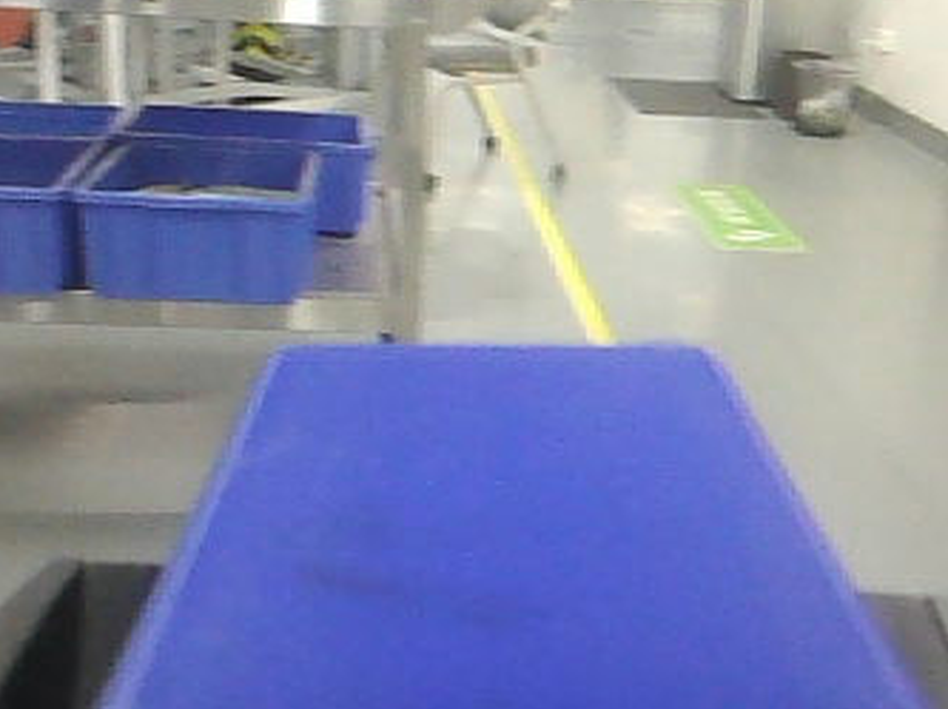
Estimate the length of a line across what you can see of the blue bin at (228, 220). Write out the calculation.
Actual size ≈ 26.4 cm
Opposite edges: (83, 215), (310, 224)
Size in the image = √((310 − 83)² + (224 − 215)²) = 227 px
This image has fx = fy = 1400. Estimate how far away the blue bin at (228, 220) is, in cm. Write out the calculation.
Depth = focal length × actual size / size in the image = 1400 × 26.4 / 227 = 162.8 cm
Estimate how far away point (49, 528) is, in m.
2.26
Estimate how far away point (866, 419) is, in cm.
288.5
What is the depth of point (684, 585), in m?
0.08
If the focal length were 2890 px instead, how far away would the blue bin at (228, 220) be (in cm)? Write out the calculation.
Depth = focal length × actual size / size in the image = 2890 × 26.4 / 227 = 336.1 cm
